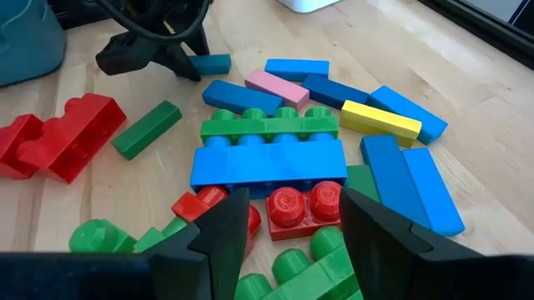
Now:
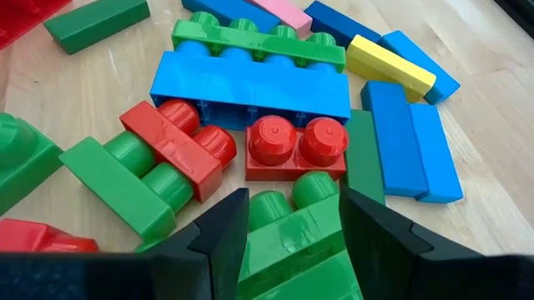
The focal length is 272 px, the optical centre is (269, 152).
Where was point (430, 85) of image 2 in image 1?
[417, 131]
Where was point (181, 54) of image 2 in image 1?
[209, 149]
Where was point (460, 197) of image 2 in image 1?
[463, 229]
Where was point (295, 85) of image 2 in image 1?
[299, 157]
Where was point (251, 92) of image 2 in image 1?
[265, 170]
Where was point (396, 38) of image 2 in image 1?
[383, 93]
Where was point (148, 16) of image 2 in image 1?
[180, 118]
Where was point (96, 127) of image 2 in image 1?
[154, 214]
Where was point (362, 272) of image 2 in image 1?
on the gripper
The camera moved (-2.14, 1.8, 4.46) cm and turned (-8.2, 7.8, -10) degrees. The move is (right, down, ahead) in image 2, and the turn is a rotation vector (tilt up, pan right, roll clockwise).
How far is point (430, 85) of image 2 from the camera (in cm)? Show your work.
In image 1: (417, 131)
Lens distortion: small
Without the rotation = (417, 131) rotated by (8.2, -7.8, 10) degrees = (378, 116)
Parallax in x = 378 - 430 = -52 px
Pixels from centre = 378 - 269 = 109 px
Depth = (focal length × move right - pixels from centre × move ahead) / parallax = (272 × (-2.14) - 109 × 4.46) / (-52) = (-582.08 - 486.14) / (-52) = -1068.22 / (-52) = 20.5 cm
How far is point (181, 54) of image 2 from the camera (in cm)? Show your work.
In image 1: (209, 149)
Lens distortion: small
Without the rotation = (209, 149) rotated by (8.2, -7.8, 10) degrees = (173, 95)
Parallax in y = 95 - 54 = 41 px
Pixels from centre = 95 - 152 = -57 px
Depth = (focal length × move down - pixels from centre × move ahead) / parallax = (272 × 1.8 - (-57) × 4.46) / 41 = (489.6 - (-254.22)) / 41 = 743.82 / 41 = 18.1 cm
